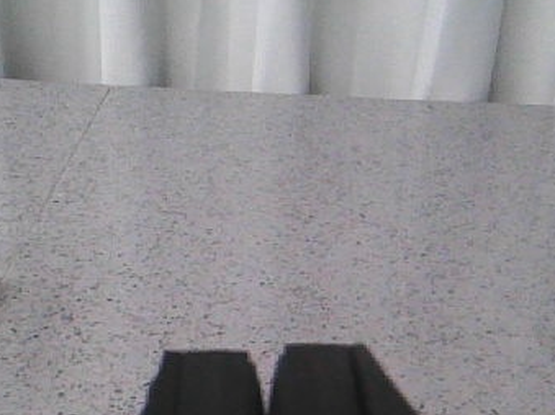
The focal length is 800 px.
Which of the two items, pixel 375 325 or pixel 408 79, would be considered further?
pixel 408 79

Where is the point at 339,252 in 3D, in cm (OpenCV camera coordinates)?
(3.6, 2.6, 46.6)

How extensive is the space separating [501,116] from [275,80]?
0.617 feet

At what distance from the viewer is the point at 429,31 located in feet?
2.190

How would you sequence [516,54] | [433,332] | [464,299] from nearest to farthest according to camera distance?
[433,332] → [464,299] → [516,54]

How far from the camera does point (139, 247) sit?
1.506ft

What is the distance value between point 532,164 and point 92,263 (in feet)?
1.061

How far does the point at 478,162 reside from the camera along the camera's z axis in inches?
22.91

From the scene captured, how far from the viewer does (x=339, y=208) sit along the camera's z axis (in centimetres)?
51.3

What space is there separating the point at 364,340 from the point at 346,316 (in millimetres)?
20

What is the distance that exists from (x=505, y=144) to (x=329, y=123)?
0.132 m

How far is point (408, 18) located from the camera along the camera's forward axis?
0.671 m

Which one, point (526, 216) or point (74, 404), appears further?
point (526, 216)

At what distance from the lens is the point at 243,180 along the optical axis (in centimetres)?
53.9

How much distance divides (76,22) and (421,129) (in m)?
0.307

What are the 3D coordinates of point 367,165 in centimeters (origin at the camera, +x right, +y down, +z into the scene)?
(6.3, -2.9, 57.0)

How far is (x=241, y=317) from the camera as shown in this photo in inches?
16.01

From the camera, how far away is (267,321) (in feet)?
1.330

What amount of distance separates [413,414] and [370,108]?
0.583 metres

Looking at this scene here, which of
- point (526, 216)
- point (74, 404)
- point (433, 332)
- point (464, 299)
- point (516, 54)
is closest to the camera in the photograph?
point (74, 404)

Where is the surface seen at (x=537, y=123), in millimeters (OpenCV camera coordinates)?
(207, -67, 652)

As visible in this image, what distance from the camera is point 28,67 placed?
2.304 ft
